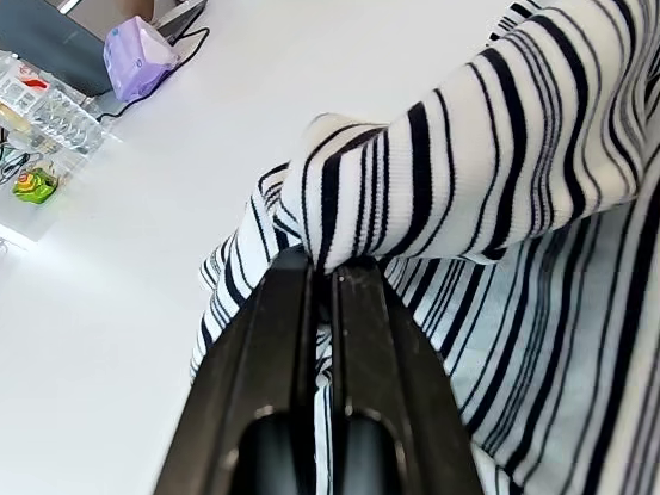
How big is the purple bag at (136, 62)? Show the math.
Actual size ≈ 12.2 cm
Edges: (111, 31), (155, 86)
Size in the image = √((155 − 111)² + (86 − 31)²) = 70 px
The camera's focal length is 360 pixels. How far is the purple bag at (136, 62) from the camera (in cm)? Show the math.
Depth = focal length × actual size / size in the image = 360 × 12.2 / 70 = 62.7 cm
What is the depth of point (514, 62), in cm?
8.4
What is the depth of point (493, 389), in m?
0.12
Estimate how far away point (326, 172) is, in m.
0.08
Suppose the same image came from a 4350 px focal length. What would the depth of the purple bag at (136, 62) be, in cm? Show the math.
Depth = focal length × actual size / size in the image = 4350 × 12.2 / 70 = 758.1 cm
